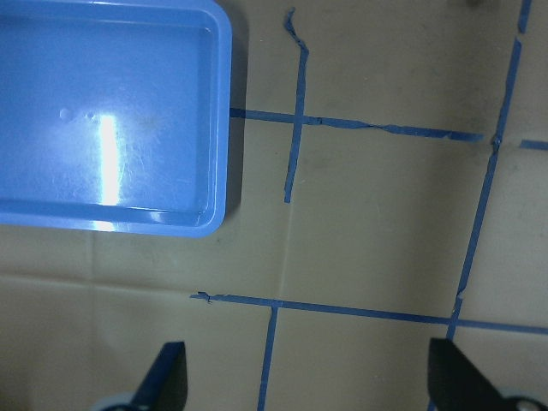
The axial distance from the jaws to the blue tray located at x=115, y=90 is 321 mm.
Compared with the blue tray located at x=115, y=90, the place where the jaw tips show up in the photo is lower.
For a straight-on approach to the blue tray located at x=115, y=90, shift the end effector 200 mm to the left and 157 mm up.
